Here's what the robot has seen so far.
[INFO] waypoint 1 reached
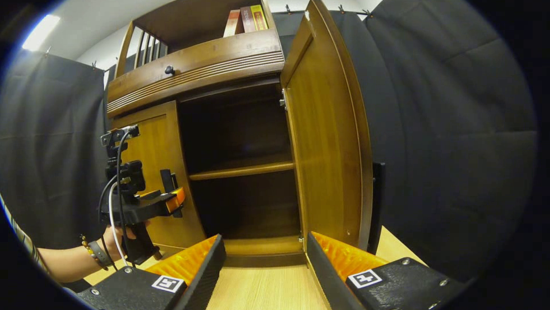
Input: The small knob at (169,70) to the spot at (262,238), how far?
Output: My estimate is 67.4 cm.
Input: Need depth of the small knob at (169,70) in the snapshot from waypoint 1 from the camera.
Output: The camera is 38.4 cm from the small knob at (169,70) in the snapshot from waypoint 1.
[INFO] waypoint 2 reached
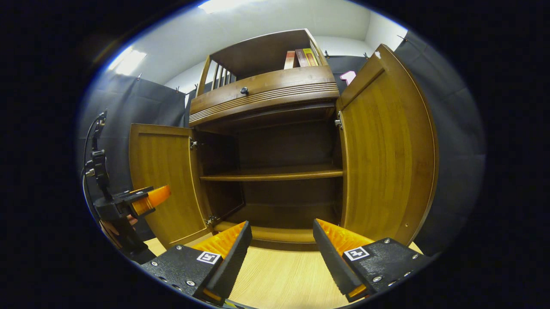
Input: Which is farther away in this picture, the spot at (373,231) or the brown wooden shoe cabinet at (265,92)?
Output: The brown wooden shoe cabinet at (265,92).
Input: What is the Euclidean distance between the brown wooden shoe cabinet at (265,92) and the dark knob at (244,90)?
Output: ~7.6 cm
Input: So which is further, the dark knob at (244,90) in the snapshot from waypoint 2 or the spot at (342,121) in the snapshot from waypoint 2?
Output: I think the dark knob at (244,90) in the snapshot from waypoint 2.
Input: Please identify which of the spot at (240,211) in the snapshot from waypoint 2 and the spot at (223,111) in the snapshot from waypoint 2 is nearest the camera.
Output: The closer one is the spot at (223,111) in the snapshot from waypoint 2.
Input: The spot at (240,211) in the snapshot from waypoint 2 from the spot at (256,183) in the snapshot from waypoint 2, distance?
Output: About 24.6 cm.
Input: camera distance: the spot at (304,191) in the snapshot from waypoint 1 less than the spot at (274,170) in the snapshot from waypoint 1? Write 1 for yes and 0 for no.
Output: 1
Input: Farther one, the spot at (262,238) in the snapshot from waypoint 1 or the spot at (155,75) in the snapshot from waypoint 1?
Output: The more distant is the spot at (262,238) in the snapshot from waypoint 1.
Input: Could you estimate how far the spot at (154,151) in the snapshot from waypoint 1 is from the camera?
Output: Roughly 44.5 cm.
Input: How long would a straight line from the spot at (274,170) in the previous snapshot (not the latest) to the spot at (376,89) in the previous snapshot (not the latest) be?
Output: About 86.1 cm.
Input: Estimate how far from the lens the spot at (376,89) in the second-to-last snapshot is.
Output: Roughly 88.0 cm from the viewpoint.
